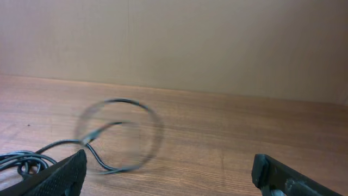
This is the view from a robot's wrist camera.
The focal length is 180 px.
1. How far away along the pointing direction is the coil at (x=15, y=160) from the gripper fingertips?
Approximately 0.155 m.
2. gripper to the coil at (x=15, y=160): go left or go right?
Left.
